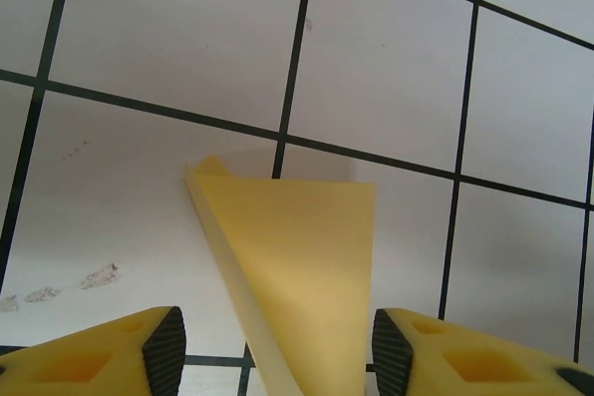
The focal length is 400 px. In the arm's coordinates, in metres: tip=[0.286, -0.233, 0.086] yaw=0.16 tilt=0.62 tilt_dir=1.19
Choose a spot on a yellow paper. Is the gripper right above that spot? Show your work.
Yellow paper: pixel (291, 241)
Going straight down, the gripper lands at: (214, 272)
Error right in the image ≈ 0.028 m
Error up in the image ≈ 0.014 m
Image right, in the arm's axes = (cos(yaw), sin(yaw)) = (cos(0.16), sin(0.16)) = (0.987, 0.159)
Image up, in the arm's axes = (-sin(yaw), cos(yaw)) = (-0.159, 0.987)
Move = error right × image right + error up × image up = 0.028 × (0.987, 0.159) + 0.014 × (-0.159, 0.987) = (0.025, 0.018) m
Goal = tip + move = (0.286, -0.233) + (0.025, 0.018) = (0.311, -0.215) m
Distance to move = √(0.025² + 0.018²) = 0.031 m
Lined up (within 0.02 m)? 0.031 ≥ 0.02, so no
